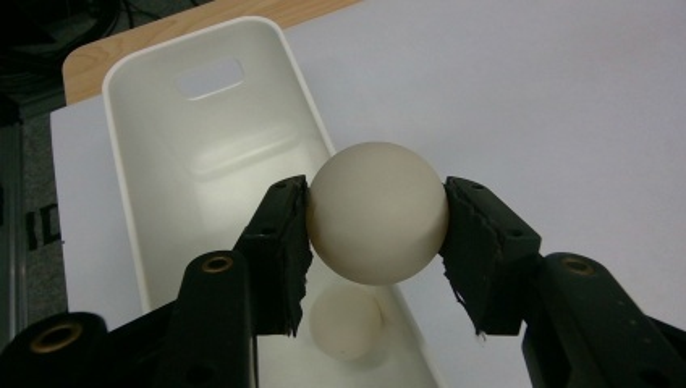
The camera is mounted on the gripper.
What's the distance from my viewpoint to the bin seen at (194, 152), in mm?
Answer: 256 millimeters
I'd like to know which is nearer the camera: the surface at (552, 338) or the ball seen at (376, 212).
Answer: the surface at (552, 338)
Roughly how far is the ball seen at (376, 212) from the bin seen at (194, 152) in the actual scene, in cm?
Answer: 20.7 centimeters
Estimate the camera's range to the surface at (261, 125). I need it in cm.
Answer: 26.2 centimeters
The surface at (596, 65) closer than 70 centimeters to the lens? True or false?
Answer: true
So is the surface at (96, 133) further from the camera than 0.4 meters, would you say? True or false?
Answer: false
